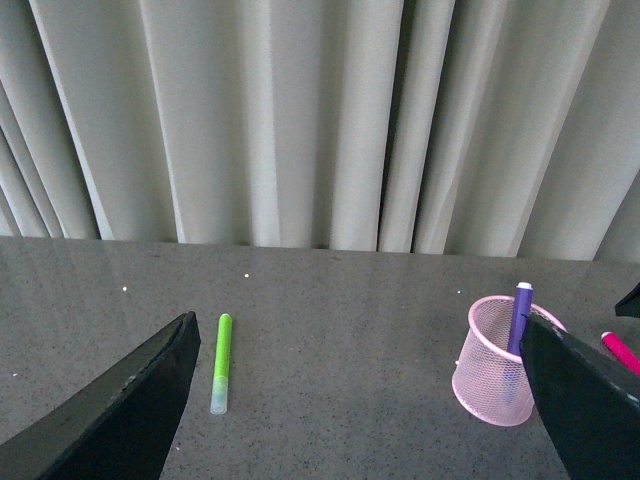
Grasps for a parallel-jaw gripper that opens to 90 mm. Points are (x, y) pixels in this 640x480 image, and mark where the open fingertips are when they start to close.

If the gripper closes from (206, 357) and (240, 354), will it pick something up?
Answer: Yes

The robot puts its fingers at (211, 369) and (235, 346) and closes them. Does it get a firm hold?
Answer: No

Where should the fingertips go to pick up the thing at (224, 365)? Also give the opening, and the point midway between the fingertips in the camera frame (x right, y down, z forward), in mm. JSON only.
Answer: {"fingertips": [[207, 361], [239, 359]], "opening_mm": 36, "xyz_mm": [-108, 128, 445]}

